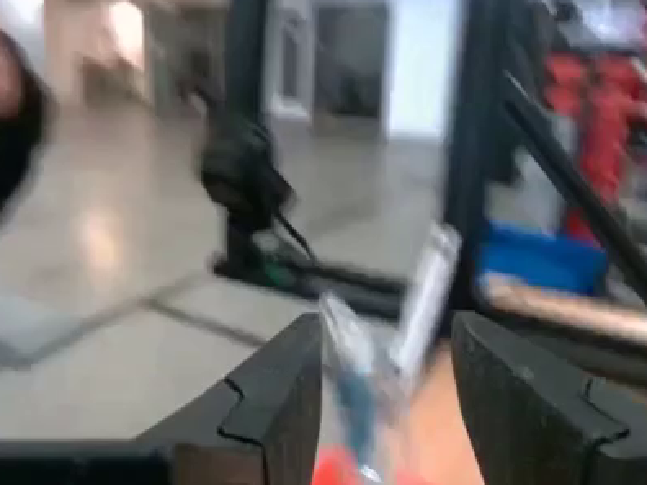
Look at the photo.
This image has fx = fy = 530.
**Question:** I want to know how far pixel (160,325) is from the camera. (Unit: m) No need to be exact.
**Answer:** Around 2.23 m.

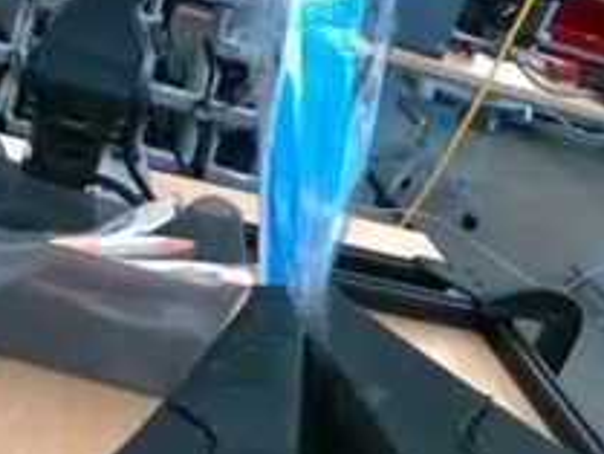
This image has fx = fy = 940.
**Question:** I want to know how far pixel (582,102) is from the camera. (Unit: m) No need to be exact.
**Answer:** Around 2.55 m.

